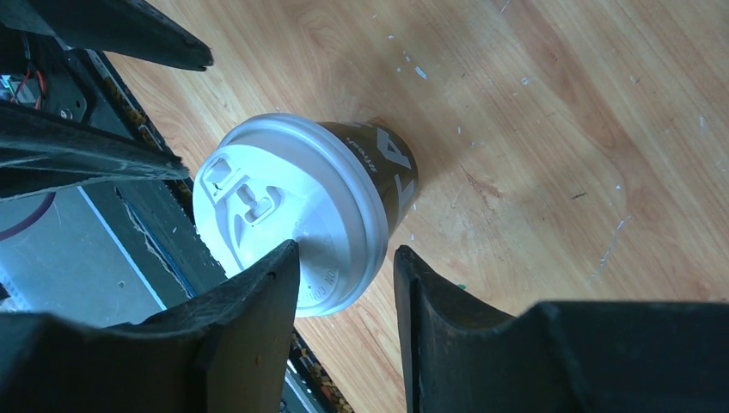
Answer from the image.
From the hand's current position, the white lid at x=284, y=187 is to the left.
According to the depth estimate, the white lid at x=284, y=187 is 13.3 centimetres from the camera.
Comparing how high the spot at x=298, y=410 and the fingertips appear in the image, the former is lower.
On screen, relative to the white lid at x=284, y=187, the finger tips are lower.
